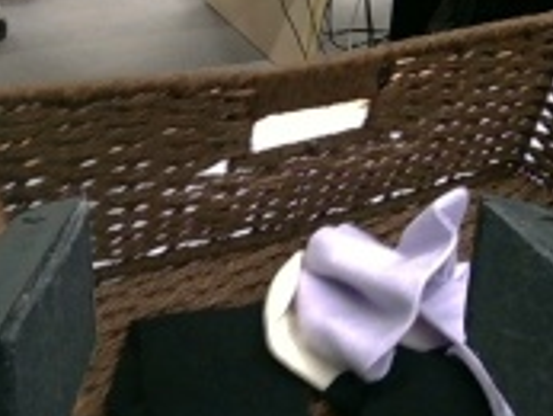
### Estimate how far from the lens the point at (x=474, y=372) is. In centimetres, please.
30.4

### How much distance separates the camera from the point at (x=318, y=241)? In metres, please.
0.349

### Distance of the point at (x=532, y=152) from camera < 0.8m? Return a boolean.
true

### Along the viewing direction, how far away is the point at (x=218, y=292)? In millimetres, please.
368

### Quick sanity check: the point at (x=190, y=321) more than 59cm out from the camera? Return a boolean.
false

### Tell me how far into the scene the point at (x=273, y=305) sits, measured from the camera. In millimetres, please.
332

